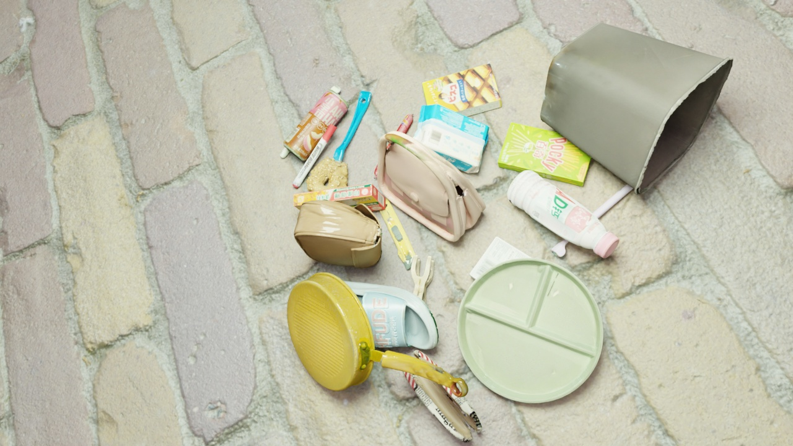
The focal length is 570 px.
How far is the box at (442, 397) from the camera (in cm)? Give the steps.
Edges: (413, 351), (479, 432)
Physical size parallel to the image plane: about 16.9 cm
Size in the image = sqrt((479 - 413)^2 + (432 - 351)^2) = 104 px
Depth = focal length * physical size / size in the image = 570 * 16.9 / 104 = 92.6 cm
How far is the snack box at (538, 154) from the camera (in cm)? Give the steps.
Edges: (503, 143), (589, 163)
Physical size parallel to the image plane: about 16.1 cm
Size in the image = sqrt((589 - 503)^2 + (163 - 143)^2) = 88 px
Depth = focal length * physical size / size in the image = 570 * 16.1 / 88 = 104.3 cm
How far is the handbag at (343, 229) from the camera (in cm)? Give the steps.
Edges: (294, 233), (382, 234)
Physical size parallel to the image plane: about 15.2 cm
Size in the image = sqrt((382 - 294)^2 + (234 - 233)^2) = 88 px
Depth = focal length * physical size / size in the image = 570 * 15.2 / 88 = 98.5 cm
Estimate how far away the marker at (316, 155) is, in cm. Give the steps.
Edges: (334, 125), (294, 187)
Physical size parallel to the image plane: about 14.7 cm
Size in the image = sqrt((334 - 294)^2 + (187 - 125)^2) = 74 px
Depth = focal length * physical size / size in the image = 570 * 14.7 / 74 = 113.2 cm
